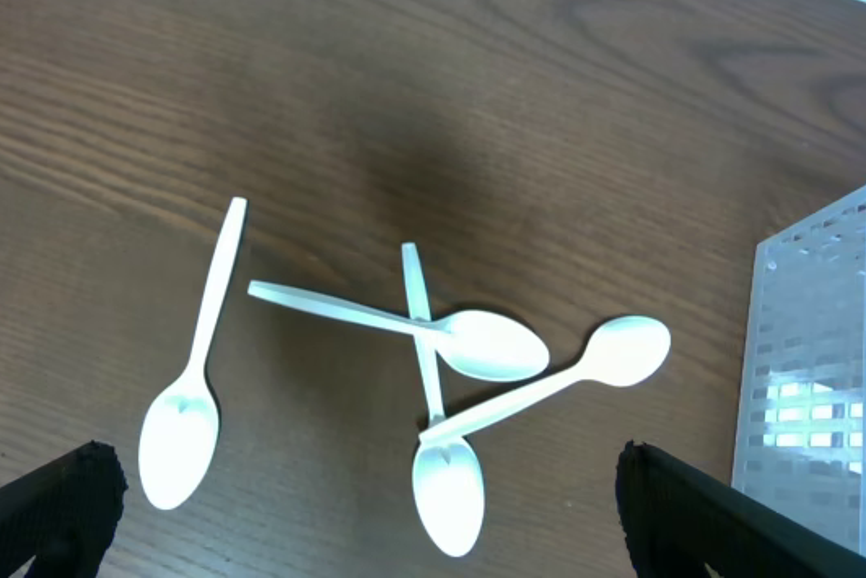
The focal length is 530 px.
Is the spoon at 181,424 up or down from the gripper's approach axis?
For pointing at the spoon at 181,424, the required vertical shift in the gripper's frame is down.

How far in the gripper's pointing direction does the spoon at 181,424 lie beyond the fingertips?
That'd be 13.6 cm.

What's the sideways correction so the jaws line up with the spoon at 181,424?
Roughly 9.1 cm to the left for the spoon at 181,424.

